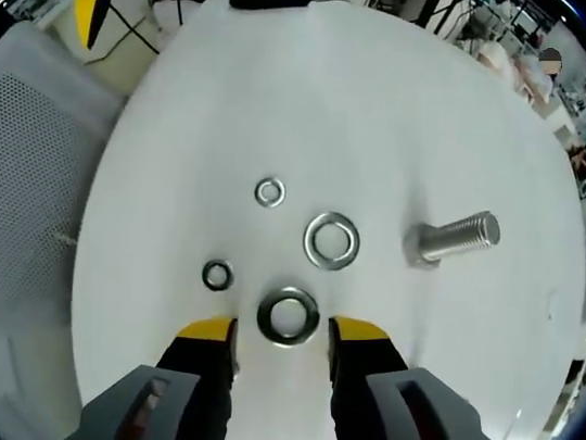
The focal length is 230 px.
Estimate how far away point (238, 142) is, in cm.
14.9
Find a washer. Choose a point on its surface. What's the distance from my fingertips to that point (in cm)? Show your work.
Where the fingertips would meet: at (278, 324), depth: about 12.5 cm
Washer: at (330, 218), depth: about 13.8 cm
Ahead = object depth - fingertip depth = 13.8 - 12.5 = 1.3 cm
Right of the fingertips: about 3.2 cm
Down from the fingertips: about -6.2 cm
Total distance = sqrt(ahead^2 + right^2 + down^2) = sqrt(1.3^2 + 3.2^2 + (-6.2)^2) = 7.1 cm
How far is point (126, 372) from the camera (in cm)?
10.7
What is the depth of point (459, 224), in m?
0.093
